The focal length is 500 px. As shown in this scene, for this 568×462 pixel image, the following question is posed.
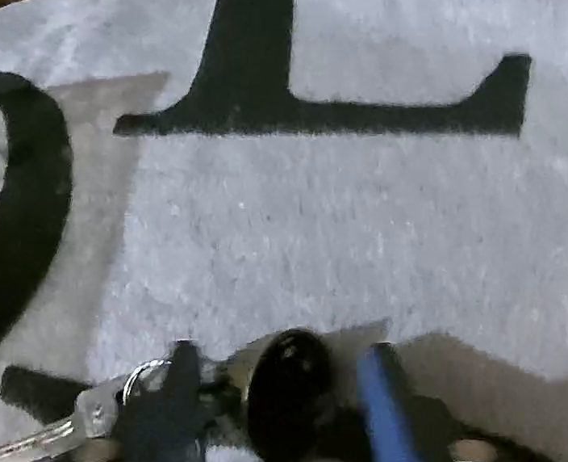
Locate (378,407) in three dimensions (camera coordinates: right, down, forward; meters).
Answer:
(0.019, 0.036, 0.095)

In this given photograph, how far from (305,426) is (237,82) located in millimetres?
143

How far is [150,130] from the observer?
19.1 centimetres

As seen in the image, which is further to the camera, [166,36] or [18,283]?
[166,36]

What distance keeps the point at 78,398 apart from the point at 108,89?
5.60 inches

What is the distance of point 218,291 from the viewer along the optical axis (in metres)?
0.15

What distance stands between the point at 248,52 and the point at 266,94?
0.104 feet

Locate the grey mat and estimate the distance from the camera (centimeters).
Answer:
[373,203], 15.9 centimeters

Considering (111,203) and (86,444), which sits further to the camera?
(111,203)

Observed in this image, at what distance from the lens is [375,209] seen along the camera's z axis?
0.516 feet

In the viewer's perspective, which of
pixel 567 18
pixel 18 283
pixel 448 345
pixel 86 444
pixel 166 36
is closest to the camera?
pixel 86 444

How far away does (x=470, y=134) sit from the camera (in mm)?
171

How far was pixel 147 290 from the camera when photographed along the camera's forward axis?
0.490 ft

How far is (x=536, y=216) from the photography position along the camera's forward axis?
0.487 feet

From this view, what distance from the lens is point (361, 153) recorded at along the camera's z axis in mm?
172

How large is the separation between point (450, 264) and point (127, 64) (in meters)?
0.17

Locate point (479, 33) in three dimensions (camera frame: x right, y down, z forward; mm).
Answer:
(89, -89, 200)

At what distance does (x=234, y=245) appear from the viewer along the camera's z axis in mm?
156

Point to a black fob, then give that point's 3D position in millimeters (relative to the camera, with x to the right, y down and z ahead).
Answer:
[293,405], at (2, 42, 113)
